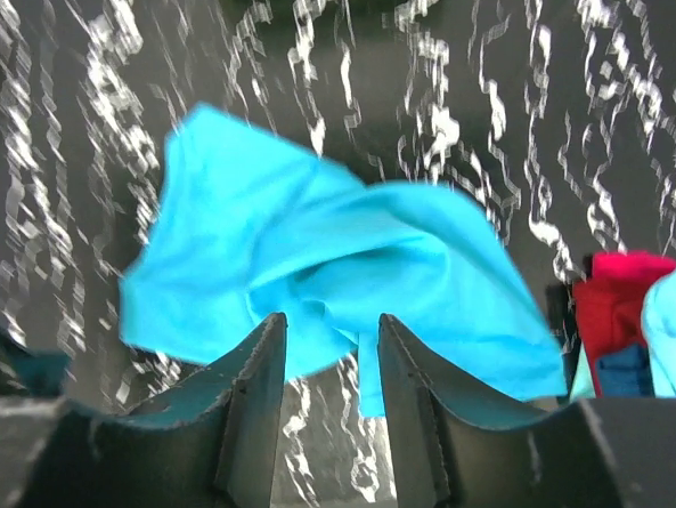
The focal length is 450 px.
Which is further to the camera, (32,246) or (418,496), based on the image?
(32,246)

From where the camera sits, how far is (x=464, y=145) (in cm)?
44.0

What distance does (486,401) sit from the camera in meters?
0.076

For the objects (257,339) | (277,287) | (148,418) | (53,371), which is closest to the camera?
(148,418)

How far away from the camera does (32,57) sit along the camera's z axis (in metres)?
0.484

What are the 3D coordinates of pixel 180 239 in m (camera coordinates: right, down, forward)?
(-0.159, -0.015, 0.449)

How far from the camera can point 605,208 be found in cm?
42.4

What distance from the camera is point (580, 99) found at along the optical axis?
0.435 meters

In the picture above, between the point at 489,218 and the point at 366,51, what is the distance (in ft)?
0.682

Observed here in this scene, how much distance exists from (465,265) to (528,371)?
0.116 m

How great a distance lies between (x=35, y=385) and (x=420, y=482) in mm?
300

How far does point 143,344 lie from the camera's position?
0.435 m

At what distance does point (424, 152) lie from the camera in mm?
442

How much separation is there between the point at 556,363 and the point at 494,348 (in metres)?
0.057

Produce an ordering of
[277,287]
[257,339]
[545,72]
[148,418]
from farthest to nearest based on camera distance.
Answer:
[545,72] > [277,287] > [257,339] > [148,418]

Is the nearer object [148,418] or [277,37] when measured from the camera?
[148,418]

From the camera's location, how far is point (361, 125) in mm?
449

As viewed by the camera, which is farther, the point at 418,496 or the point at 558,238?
the point at 558,238

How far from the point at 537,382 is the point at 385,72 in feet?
1.086

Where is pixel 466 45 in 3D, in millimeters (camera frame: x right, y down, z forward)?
(128, -208, 448)

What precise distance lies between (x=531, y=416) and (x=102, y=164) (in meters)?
0.500

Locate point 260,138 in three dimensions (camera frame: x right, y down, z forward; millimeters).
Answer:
(-78, -116, 454)

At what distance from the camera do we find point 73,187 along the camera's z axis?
1.531 feet
